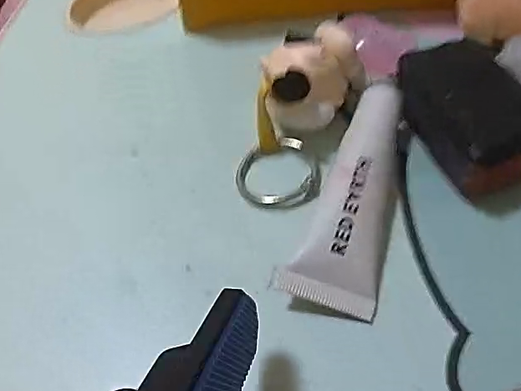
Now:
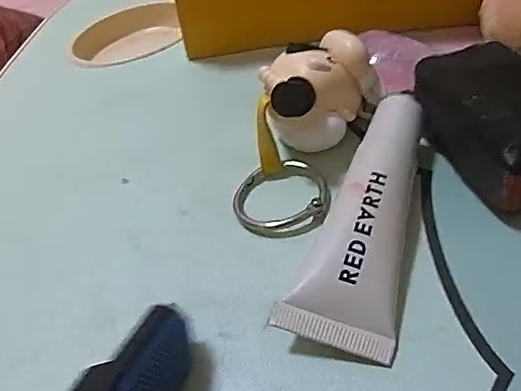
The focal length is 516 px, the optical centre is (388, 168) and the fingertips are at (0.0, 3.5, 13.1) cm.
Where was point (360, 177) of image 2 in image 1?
[348, 163]
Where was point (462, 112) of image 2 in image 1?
[436, 109]
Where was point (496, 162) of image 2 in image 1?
[463, 155]
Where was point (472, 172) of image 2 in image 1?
[442, 157]
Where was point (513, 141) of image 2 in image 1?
[478, 140]
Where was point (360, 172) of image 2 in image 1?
[347, 158]
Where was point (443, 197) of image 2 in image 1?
[417, 175]
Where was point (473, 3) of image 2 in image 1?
out of view
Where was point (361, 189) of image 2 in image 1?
[349, 173]
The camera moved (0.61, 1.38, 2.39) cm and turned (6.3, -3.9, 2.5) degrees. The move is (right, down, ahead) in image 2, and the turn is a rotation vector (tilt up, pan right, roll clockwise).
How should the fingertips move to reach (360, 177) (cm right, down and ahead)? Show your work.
Match in image 1: (348, 163)
Lens distortion: small
Without the rotation = (348, 163) rotated by (-6.3, 3.9, -2.5) degrees = (384, 221)
Shift in y = 221 - 177 = 44 px
Pixels from centre = 221 - 168 = 53 px
Depth = (focal length × move down - pixels from centre × move ahead) / shift = (516 × 1.38 - 53 × 2.39) / 44 = (712.08 - 126.67) / 44 = 585.41 / 44 = 13.3 cm
Right of the camera = (x - centre x) × depth / focal length = (360 - 388) × 13.3 / 516 = -0.7 cm
Down from the camera = (y - centre y) × depth / focal length = (177 - 168) × 13.3 / 516 = 0.2 cm
From the fingertips = (right, down, depth) - fingertips = (-0.7, 0.2, 13.3) - (0.0, 3.5, 13.1) = (-0.7, -3.3, 0.2) cm
Would the fingertips close on that exact spot? no
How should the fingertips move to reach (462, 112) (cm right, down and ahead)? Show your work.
Match in image 1: (436, 109)
Lens distortion: small
Without the rotation = (436, 109) rotated by (-6.3, 3.9, -2.5) degrees = (470, 163)
Shift in y = 163 - 112 = 51 px
Pixels from centre = 163 - 168 = -5 px
Depth = (focal length × move down - pixels from centre × move ahead) / shift = (516 × 1.38 - (-5) × 2.39) / 51 = (712.08 - (-11.95)) / 51 = 724.03 / 51 = 14.2 cm
Right of the camera = (x - centre x) × depth / focal length = (462 - 388) × 14.2 / 516 = 2.0 cm
Down from the camera = (y - centre y) × depth / focal length = (112 - 168) × 14.2 / 516 = -1.5 cm
From the fingertips = (right, down, depth) - fingertips = (2.0, -1.5, 14.2) - (0.0, 3.5, 13.1) = (2.0, -5.0, 1.1) cm
Would the fingertips close on that exact spot? no
